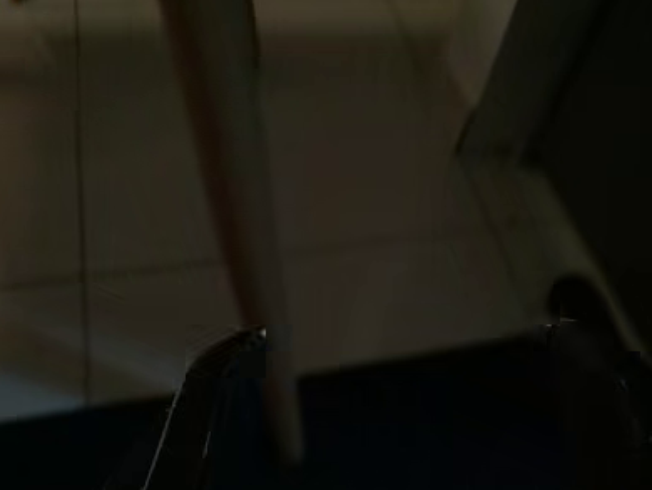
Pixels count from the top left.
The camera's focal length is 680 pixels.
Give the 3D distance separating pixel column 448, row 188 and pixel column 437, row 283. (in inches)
6.9
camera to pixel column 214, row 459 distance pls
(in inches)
3.1
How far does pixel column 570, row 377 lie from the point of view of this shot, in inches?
3.9
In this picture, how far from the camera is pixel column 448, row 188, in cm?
100.1
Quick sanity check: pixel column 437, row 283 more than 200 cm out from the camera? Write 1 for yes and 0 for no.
0
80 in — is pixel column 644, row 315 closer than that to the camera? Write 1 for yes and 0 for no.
1
